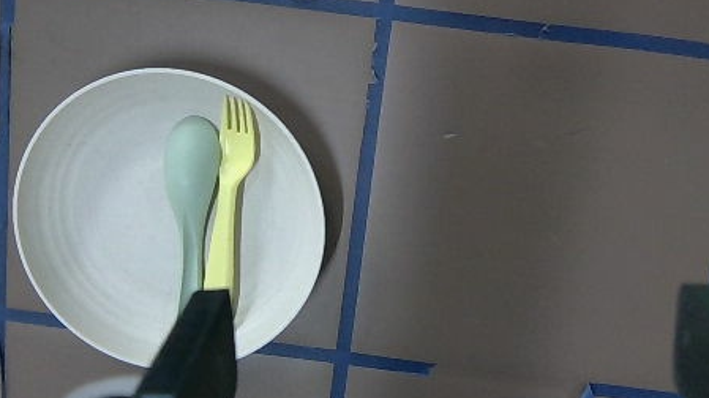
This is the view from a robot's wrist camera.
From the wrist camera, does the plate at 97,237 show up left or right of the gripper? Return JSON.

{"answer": "left"}

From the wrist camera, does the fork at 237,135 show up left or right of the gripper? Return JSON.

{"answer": "left"}

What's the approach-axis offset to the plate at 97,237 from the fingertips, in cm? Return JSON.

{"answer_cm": 31.5}

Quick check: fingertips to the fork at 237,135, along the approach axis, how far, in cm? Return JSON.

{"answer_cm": 30.6}

